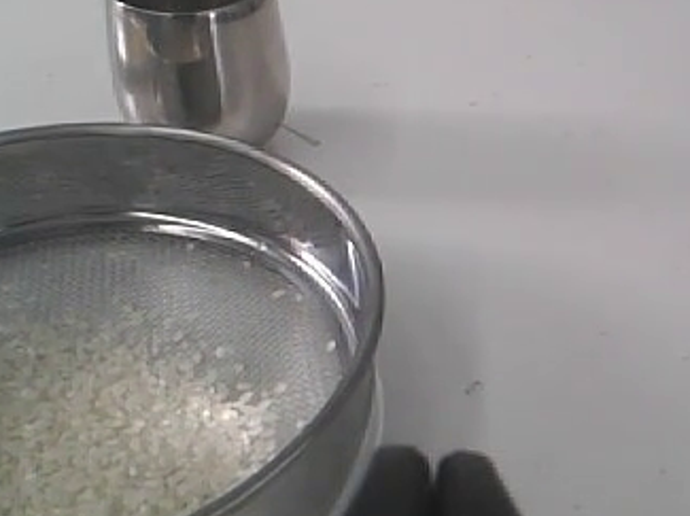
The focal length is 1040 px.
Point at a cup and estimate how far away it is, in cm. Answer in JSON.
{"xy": [192, 15], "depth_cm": 42.1}
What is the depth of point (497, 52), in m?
0.576
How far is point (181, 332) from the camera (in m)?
0.380
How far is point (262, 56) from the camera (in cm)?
45.4
